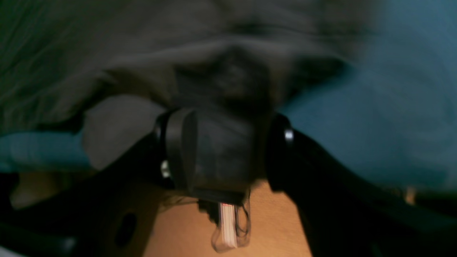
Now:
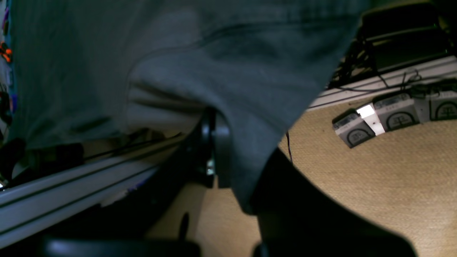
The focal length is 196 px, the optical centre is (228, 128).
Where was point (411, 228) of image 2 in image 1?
out of view
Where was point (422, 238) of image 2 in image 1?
out of view
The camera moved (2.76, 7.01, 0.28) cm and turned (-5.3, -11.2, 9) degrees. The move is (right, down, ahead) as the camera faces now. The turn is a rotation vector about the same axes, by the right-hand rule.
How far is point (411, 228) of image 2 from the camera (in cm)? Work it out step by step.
Same point in image 1: out of view, so can't triangulate
Estimated depth ≈ 68.6 cm
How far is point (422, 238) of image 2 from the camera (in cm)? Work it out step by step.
Same point in image 1: out of view, so can't triangulate
Estimated depth ≈ 67.5 cm
